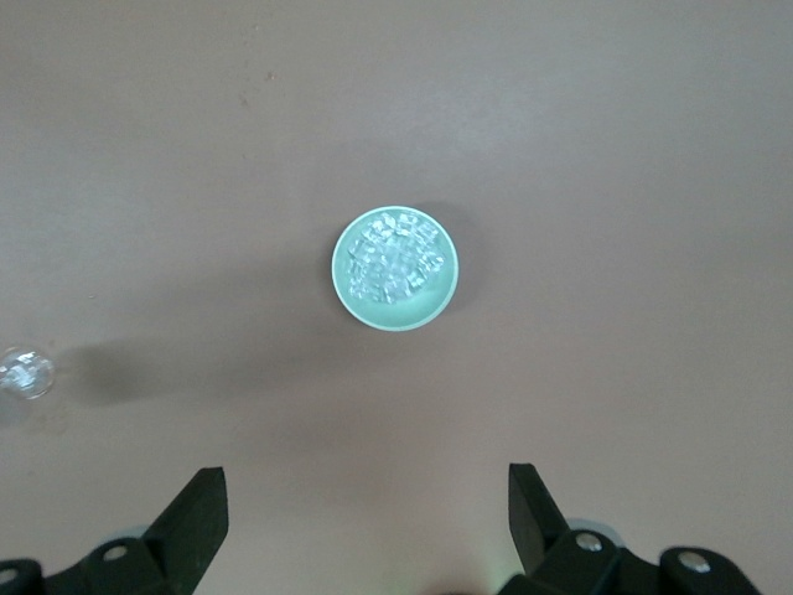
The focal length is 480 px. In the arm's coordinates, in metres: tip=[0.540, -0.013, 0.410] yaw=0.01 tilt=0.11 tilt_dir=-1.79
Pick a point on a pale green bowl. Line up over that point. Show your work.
Pale green bowl: at (409, 315)
Going straight down, the gripper lands at: (394, 278)
Error right in the picture ≈ 0.017 m
Error up in the picture ≈ -0.041 m
Picture right, in the arm's axes = (cos(yaw), sin(yaw)) = (cos(0.01), sin(0.01)) = (1.000, 0.010)
Picture up, in the arm's axes = (-sin(yaw), cos(yaw)) = (-0.010, 1.000)
Move = error right * picture right + error up * picture up = 0.017 * (1.000, 0.010) + (-0.041) * (-0.010, 1.000) = (0.017, -0.041) m
Target = tip + move = (0.540, -0.013) + (0.017, -0.041) = (0.557, -0.054) m
Distance to move = sqrt(0.017^2 + (-0.041)^2) = 0.044 m
Lined up before moving (within 0.02 m)? 0.044 >= 0.02, so no
